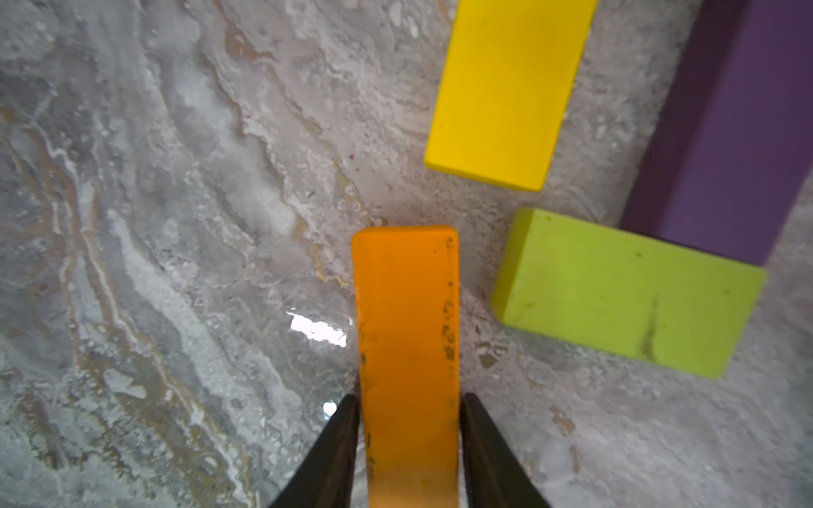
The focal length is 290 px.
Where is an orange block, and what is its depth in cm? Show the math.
Location: (405, 260)
Edges: (360, 368), (458, 366)
Size in pixels = √((458 − 360)² + (368 − 366)²) = 98 px
True size ≈ 2.7 cm
Distance from the camera = focal length × true size / size in pixels = 290 × 2.7 / 98 = 8.0 cm
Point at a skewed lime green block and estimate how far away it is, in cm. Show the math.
Location: (625, 293)
Edges: (611, 352), (641, 236)
Size in pixels = √((641 − 611)² + (352 − 236)²) = 120 px
True size ≈ 2.9 cm
Distance from the camera = focal length × true size / size in pixels = 290 × 2.9 / 120 = 7.0 cm
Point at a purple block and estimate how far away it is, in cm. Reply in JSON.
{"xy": [729, 154], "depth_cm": 6.6}
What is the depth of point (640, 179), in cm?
8.1
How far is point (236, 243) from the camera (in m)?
0.092
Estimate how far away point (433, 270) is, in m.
0.075
